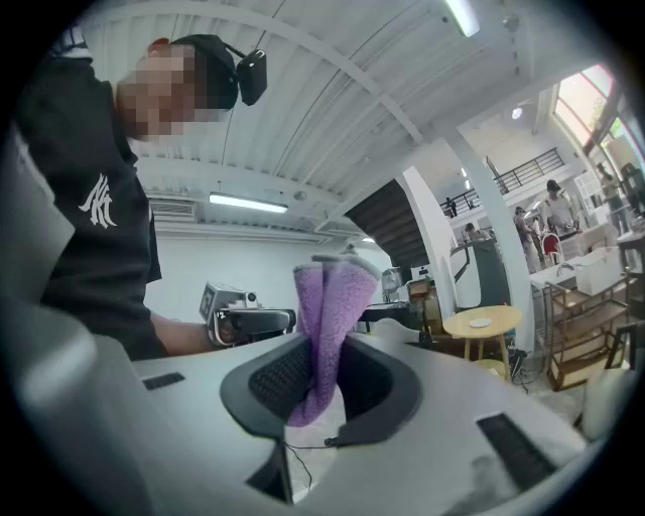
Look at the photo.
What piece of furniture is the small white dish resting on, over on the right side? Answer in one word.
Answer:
Table
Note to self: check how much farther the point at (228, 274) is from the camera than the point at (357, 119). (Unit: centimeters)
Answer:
173 centimeters
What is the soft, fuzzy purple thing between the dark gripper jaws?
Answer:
It is a purple cloth, which looks like a small towel.
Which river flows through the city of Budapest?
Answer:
The Danube
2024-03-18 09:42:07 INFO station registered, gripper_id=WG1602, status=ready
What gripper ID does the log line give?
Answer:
WG1602
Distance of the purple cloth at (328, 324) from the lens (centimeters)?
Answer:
9 centimeters
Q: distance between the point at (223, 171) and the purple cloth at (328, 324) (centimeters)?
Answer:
246 centimeters
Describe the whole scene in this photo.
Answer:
A wide fisheye view shows a bright indoor space with a white ribbed ceiling, strip lights and furniture, with several people in the background on the right. On the left, a person in a black shirt and a cap stands close to the camera. In the foreground, the dark jaws of a gripper are around a soft piece of fabric.
